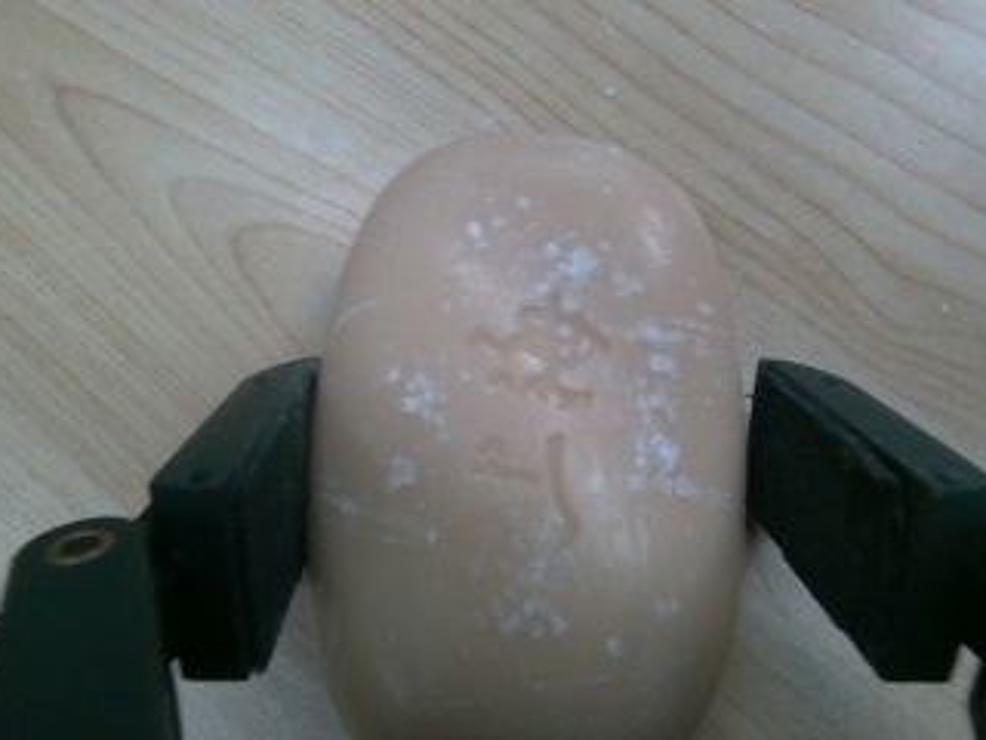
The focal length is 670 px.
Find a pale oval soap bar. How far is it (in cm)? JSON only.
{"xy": [528, 531], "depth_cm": 6.8}
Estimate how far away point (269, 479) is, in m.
0.070
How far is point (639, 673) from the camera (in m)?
0.067
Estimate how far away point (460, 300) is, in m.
0.076
